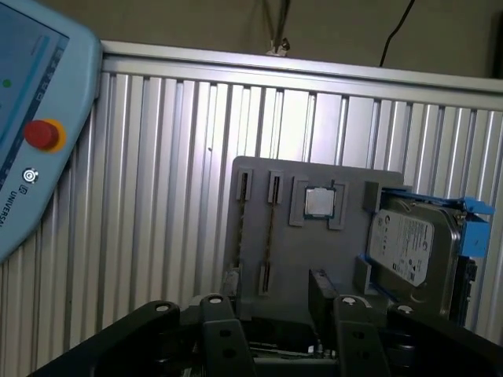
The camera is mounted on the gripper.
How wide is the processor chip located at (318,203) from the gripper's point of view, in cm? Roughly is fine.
Roughly 4 cm.

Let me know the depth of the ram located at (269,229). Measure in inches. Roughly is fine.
Roughly 15 in.

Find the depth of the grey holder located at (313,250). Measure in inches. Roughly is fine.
Roughly 15 in.

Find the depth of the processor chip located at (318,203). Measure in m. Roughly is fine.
Roughly 0.36 m.

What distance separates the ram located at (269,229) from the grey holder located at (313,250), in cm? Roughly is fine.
Roughly 6 cm.

